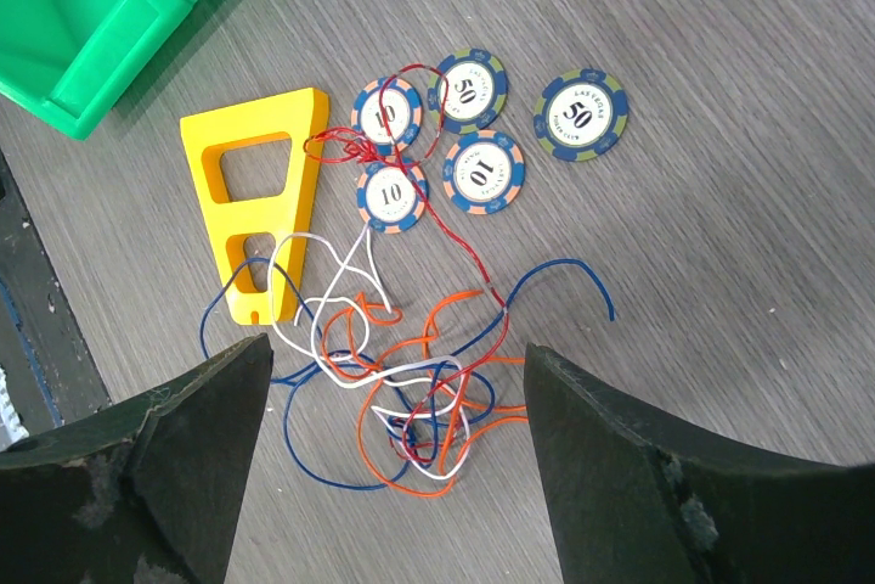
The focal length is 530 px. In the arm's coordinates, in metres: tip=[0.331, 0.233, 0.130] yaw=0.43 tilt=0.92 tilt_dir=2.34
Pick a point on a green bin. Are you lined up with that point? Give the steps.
Green bin: pixel (60, 51)
Going straight down, the gripper lands at: (494, 322)
Error right in the picture ≈ -0.293 m
Error up in the picture ≈ 0.172 m
Picture right, in the arm's axes = (cos(yaw), sin(yaw)) = (cos(0.43), sin(0.43)) = (0.909, 0.417)
Picture up, in the arm's axes = (-sin(yaw), cos(yaw)) = (-0.417, 0.909)
Move = error right × picture right + error up × picture up = -0.293 × (0.909, 0.417) + 0.172 × (-0.417, 0.909) = (-0.338, 0.034) m
Target = tip + move = (0.331, 0.233) + (-0.338, 0.034) = (-0.007, 0.267) m
Length of the move = √((-0.338)² + 0.034²) = 0.340 m
Lined up (within 0.02 m)? 0.340 ≥ 0.02, so no
